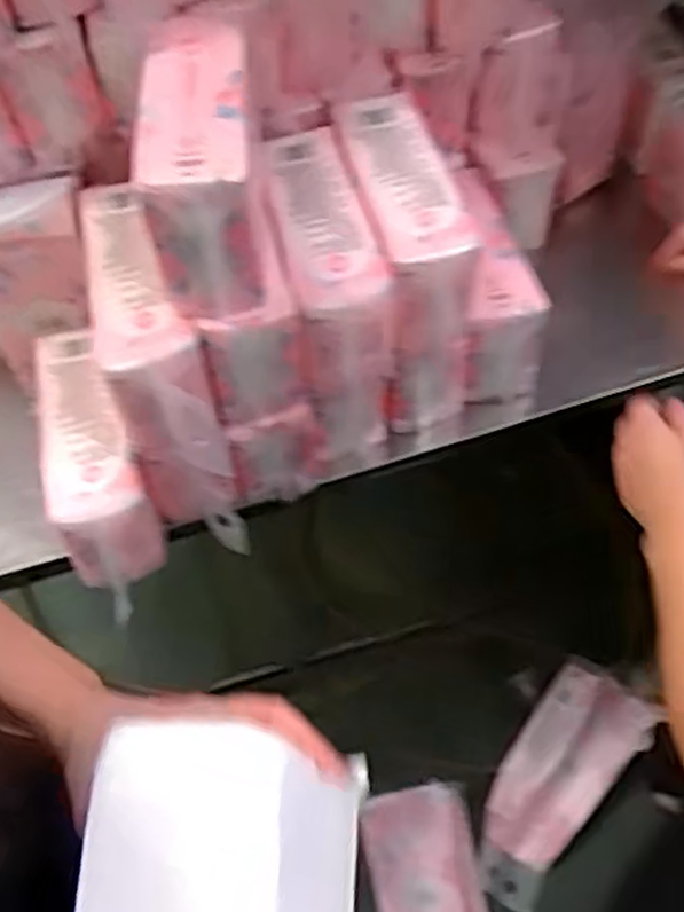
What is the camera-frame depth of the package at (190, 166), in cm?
72.0
